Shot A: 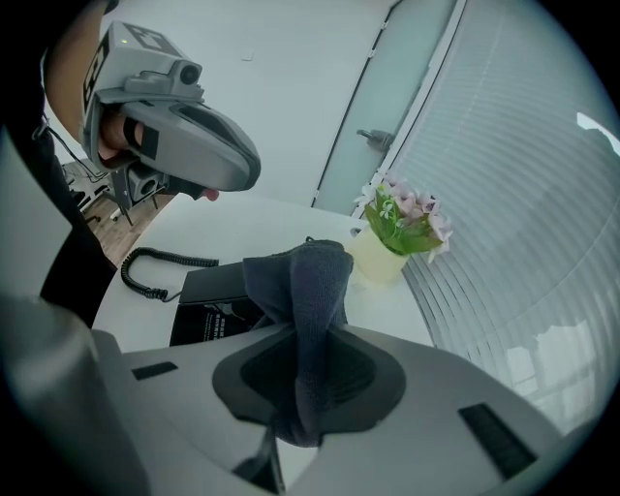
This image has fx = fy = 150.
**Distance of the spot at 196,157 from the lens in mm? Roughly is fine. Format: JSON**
{"estimate_mm": 67}

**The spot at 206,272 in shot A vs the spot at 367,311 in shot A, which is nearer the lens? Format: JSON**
{"estimate": "spot at 206,272 in shot A"}

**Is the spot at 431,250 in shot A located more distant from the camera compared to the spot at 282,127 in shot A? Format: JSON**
{"estimate": false}

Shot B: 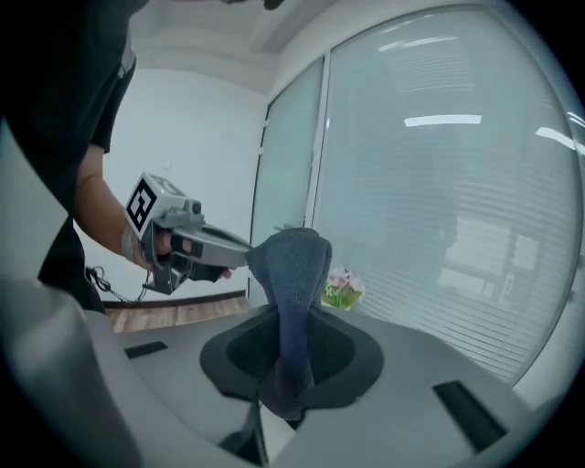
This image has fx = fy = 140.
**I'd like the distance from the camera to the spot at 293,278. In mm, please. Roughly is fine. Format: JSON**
{"estimate_mm": 86}

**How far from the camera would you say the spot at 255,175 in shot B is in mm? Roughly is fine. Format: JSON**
{"estimate_mm": 1382}

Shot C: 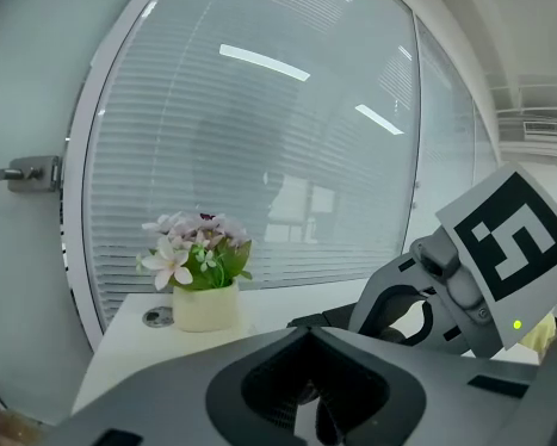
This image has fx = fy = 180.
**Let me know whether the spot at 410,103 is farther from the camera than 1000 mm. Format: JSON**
{"estimate": false}

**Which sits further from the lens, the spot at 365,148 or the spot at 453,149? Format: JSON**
{"estimate": "spot at 453,149"}

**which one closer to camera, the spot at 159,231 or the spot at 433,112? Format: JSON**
{"estimate": "spot at 159,231"}

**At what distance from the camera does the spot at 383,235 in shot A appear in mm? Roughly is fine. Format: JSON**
{"estimate_mm": 275}

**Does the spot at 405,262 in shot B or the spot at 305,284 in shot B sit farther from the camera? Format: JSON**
{"estimate": "spot at 405,262 in shot B"}

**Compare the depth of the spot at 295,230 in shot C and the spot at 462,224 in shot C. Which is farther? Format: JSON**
{"estimate": "spot at 295,230 in shot C"}

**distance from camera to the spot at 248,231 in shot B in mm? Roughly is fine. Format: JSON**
{"estimate_mm": 1477}

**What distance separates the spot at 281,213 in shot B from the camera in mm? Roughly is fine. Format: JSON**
{"estimate_mm": 983}

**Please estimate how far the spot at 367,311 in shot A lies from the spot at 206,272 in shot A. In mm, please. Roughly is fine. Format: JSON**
{"estimate_mm": 268}

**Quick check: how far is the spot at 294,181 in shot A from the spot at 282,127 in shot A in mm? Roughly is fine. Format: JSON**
{"estimate_mm": 522}

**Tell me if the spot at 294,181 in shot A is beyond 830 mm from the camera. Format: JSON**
{"estimate": true}

